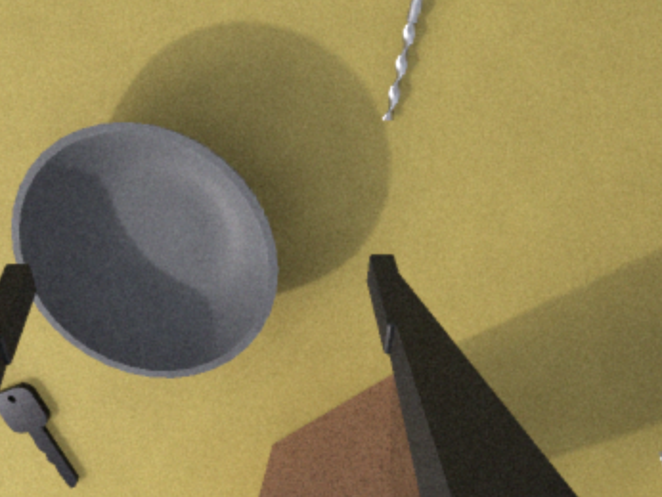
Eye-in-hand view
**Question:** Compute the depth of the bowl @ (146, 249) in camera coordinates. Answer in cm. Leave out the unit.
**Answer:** 23.4

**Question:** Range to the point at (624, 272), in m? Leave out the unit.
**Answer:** 0.223

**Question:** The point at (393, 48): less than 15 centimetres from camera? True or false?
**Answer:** false

